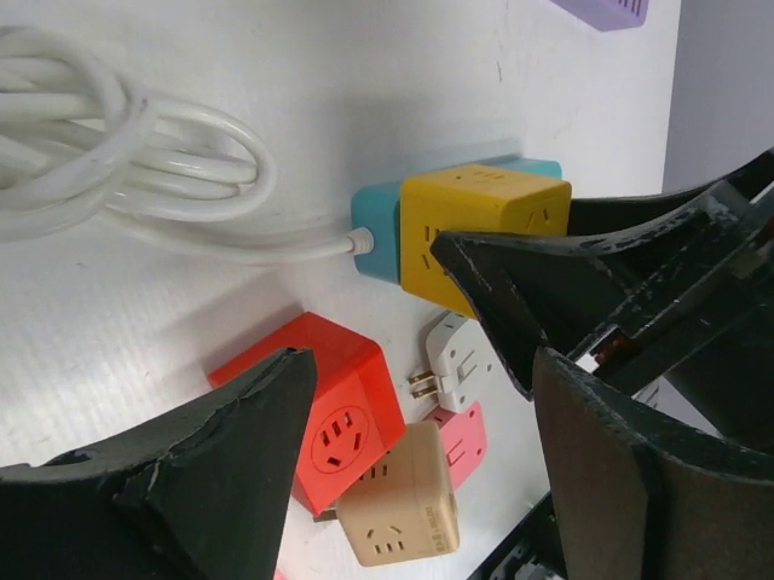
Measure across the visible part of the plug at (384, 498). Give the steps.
Actual span ≈ 5.9 cm
Edges: (337, 509), (450, 484)
Span in the image = √((450 - 337)² + (509 - 484)²) = 116 px
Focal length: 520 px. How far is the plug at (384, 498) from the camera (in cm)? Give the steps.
Depth = focal length · actual span / span in the image = 520 · 5.9 / 116 = 26.4 cm
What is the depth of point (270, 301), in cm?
25.1
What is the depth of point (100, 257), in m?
0.195
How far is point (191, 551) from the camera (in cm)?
7.7
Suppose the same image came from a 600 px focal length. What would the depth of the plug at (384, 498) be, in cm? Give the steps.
Depth = focal length · actual span / span in the image = 600 · 5.9 / 116 = 30.5 cm
